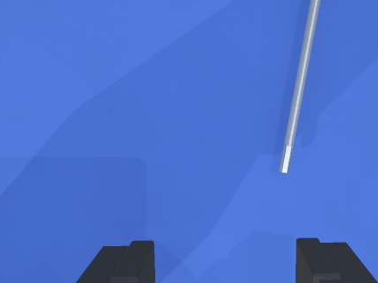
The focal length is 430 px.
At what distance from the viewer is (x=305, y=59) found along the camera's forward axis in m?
0.145

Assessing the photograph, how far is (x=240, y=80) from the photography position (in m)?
0.157

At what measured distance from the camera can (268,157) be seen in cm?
16.0

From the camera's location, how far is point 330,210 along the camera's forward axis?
0.161m

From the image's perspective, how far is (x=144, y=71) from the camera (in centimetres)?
16.0

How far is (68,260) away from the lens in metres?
0.172

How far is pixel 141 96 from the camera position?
161mm
